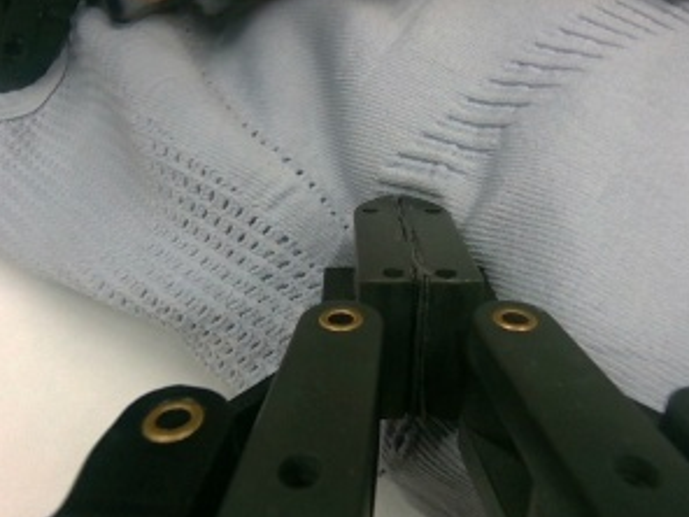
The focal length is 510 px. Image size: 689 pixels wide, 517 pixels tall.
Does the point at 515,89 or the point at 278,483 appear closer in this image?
the point at 278,483

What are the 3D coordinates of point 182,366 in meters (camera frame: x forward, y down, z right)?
(0.106, 0.023, -0.034)

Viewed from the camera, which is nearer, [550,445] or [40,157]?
[550,445]

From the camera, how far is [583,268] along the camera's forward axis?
0.091 meters

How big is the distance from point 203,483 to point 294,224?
2.45 inches

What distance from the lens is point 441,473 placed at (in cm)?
8.2

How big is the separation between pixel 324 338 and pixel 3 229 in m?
0.101

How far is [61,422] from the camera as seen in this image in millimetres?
117

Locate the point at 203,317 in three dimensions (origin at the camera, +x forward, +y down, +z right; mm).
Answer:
(103, 12, -28)

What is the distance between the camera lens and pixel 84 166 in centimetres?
12.9

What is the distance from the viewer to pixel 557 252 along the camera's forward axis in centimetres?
9.3

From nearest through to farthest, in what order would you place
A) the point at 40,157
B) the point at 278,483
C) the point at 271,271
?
the point at 278,483 → the point at 271,271 → the point at 40,157

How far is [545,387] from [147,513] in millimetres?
46

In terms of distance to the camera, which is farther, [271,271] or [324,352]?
[271,271]

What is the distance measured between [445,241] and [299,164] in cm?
4.3

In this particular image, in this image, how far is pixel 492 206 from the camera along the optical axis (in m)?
0.101

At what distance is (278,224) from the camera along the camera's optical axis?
0.348 feet

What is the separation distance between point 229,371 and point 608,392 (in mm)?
69

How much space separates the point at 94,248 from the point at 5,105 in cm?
6.2

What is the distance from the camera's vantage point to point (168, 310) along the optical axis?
4.11 inches

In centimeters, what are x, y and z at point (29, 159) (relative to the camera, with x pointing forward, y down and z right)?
(13.5, -2.6, -8.2)

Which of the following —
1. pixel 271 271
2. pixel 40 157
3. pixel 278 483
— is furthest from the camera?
pixel 40 157

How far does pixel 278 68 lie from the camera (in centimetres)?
13.4
